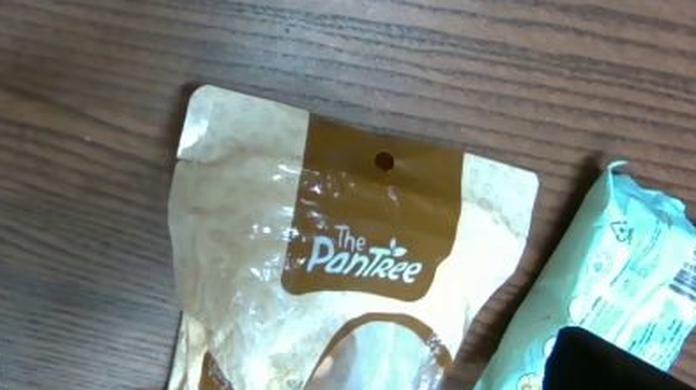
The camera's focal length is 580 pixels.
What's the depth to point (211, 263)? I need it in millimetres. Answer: 200 millimetres.
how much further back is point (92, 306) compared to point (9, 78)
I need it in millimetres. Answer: 33 millimetres.
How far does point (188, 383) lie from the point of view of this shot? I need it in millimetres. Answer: 238 millimetres.
